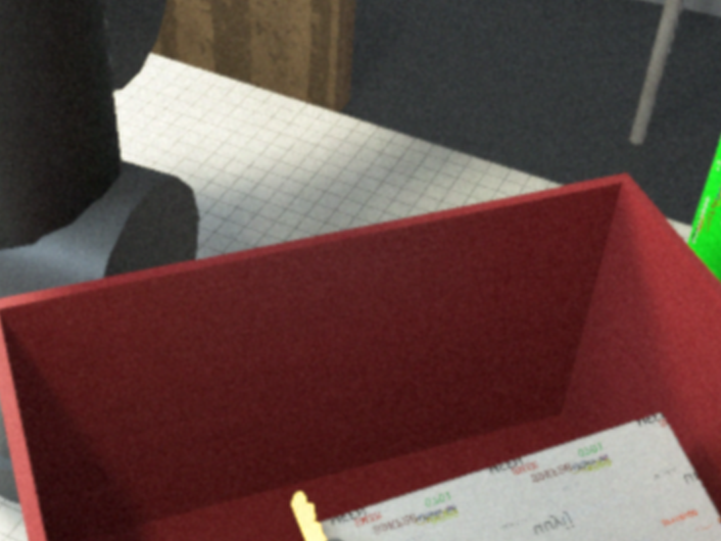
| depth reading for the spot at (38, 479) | 54.2cm. |
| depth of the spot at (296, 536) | 59.3cm. |
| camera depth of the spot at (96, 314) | 48.8cm. |
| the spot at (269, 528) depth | 59.5cm. |
